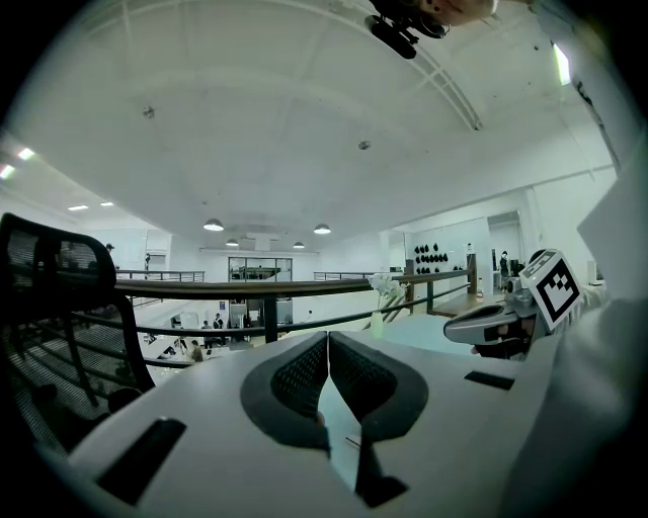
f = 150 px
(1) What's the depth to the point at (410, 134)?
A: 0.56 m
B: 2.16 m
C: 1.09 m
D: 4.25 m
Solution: B
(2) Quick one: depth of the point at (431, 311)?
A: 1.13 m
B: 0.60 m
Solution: A
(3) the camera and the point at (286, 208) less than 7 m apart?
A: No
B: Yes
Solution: B
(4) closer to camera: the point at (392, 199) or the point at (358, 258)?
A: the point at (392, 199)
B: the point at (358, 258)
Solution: A
